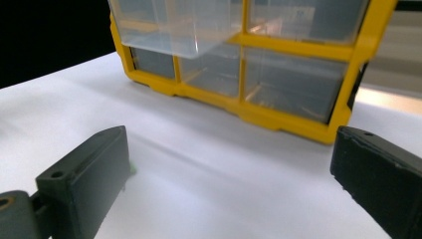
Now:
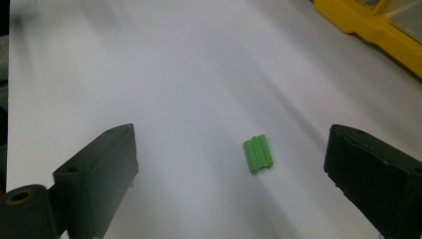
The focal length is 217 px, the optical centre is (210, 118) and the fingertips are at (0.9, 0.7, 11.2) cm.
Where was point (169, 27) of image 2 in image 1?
[48, 123]
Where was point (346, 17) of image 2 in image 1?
[167, 88]
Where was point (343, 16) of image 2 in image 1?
[165, 88]
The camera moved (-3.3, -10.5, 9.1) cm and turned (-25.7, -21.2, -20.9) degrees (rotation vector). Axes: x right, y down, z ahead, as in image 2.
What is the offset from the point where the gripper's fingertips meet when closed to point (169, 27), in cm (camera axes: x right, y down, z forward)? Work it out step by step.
Same point in image 1: (48, 123)
Lens distortion: small
Without the rotation = (48, 123) rotated by (25.7, 21.2, 20.9) degrees = (161, -15)
Shift in y = -15 - 27 = -42 px
Pixels from centre = -15 - 118 = -133 px
Depth = (focal length * move down - pixels from centre * move ahead) / shift = (217 * (-10.5) - (-133) * 9.1) / (-42) = (-2278.5 - (-1210.3)) / (-42) = -1068.2 / (-42) = 25.4 cm
Right of the camera = (x - centre x) * depth / focal length = (169 - 210) * 25.4 / 217 = -4.8 cm
Down from the camera = (y - centre y) * depth / focal length = (27 - 118) * 25.4 / 217 = -10.7 cm
From the fingertips = (right, down, depth) - fingertips = (-4.8, -10.7, 25.4) - (0.9, 0.7, 11.2) = (-5.7, -11.4, 14.2) cm
Would the fingertips close on that exact spot? no
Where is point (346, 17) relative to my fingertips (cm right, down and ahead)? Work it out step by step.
Same point in image 1: (167, 88)
Lens distortion: small
Without the rotation = (167, 88) rotated by (25.7, 21.2, 20.9) degrees = (285, -26)
Shift in x = 285 - 346 = -61 px
Pixels from centre = 285 - 210 = 75 px
Depth = (focal length * move right - pixels from centre * move ahead) / shift = (217 * (-3.3) - 75 * 9.1) / (-61) = (-716.1 - 682.5) / (-61) = -1398.6 / (-61) = 22.9 cm
Right of the camera ~ 14.5 cm
Down from the camera ~ -10.9 cm
From the fingertips = (right, down, depth) - fingertips = (14.5, -10.9, 22.9) - (0.9, 0.7, 11.2) = (13.6, -11.6, 11.7) cm
Would the fingertips close on that exact spot? no
